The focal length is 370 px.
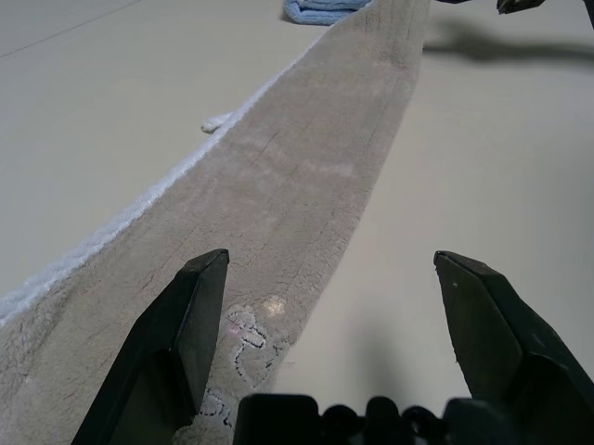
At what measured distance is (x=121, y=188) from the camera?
23.9 centimetres

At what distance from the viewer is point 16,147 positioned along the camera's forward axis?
26.6cm

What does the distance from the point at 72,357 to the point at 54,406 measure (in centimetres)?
2.1

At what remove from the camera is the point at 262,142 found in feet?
0.888

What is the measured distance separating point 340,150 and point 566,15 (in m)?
0.461

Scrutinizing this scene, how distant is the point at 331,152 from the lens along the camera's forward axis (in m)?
0.264

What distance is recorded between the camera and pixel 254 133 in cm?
27.8

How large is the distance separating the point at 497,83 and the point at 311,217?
0.874 feet

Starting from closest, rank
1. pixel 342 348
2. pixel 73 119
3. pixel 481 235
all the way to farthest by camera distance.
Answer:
pixel 342 348 → pixel 481 235 → pixel 73 119

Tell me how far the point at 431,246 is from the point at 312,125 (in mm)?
136

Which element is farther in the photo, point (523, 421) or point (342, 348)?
point (342, 348)

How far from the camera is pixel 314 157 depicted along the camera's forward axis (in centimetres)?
26.0

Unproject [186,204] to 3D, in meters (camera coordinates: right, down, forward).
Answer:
(-0.069, -0.015, 0.225)

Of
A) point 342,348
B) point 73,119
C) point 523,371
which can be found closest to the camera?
point 523,371

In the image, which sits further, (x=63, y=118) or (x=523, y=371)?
(x=63, y=118)

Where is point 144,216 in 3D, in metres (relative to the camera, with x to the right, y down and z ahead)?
(-0.093, -0.008, 0.221)

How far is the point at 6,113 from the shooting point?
0.296 metres

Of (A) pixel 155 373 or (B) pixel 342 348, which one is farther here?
(B) pixel 342 348

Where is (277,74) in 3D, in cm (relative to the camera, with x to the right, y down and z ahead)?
(-2.1, -15.1, 35.4)

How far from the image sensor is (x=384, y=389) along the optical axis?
0.159 meters

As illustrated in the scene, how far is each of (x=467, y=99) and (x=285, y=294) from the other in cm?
26.4

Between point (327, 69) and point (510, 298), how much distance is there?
320 mm

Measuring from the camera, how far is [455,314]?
0.349ft
